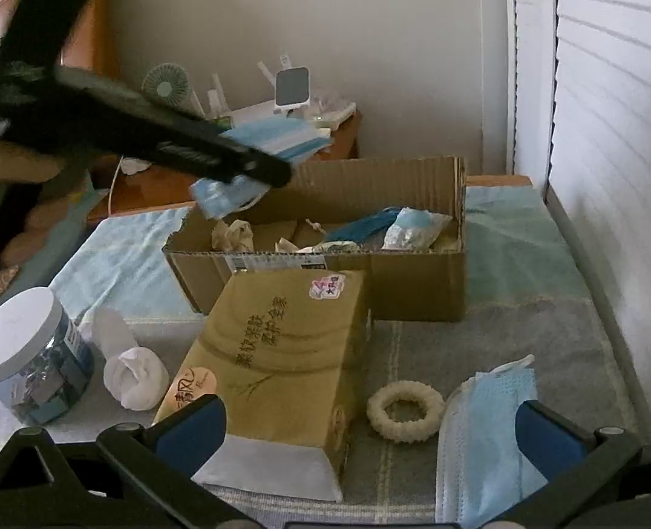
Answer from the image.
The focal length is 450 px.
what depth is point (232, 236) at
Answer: 38.8 centimeters
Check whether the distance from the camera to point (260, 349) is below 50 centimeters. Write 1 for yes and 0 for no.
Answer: 1
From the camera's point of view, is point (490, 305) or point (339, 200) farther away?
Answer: point (339, 200)
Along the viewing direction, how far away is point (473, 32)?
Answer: 84.3 centimeters
